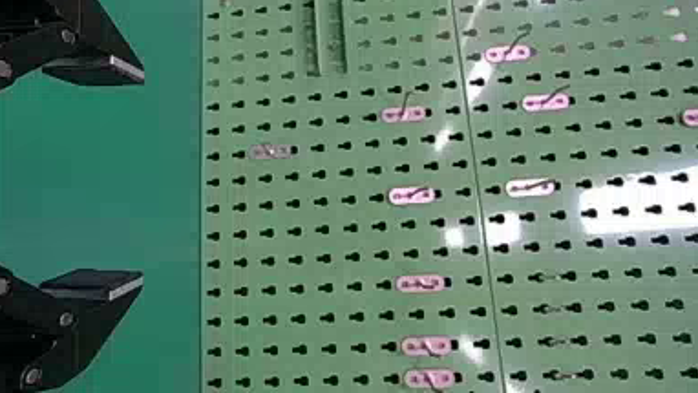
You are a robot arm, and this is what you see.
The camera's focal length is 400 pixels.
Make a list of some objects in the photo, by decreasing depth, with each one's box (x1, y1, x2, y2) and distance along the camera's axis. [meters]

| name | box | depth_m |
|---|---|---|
| pink pegboard hook | [382, 106, 428, 124] | 0.729 |
| pink pegboard hook | [484, 44, 534, 64] | 0.725 |
| pink pegboard hook | [523, 93, 570, 113] | 0.699 |
| pink pegboard hook | [387, 186, 437, 207] | 0.697 |
| pink pegboard hook | [506, 177, 557, 197] | 0.678 |
| pink pegboard hook | [397, 274, 448, 292] | 0.666 |
| pink pegboard hook | [402, 336, 453, 356] | 0.648 |

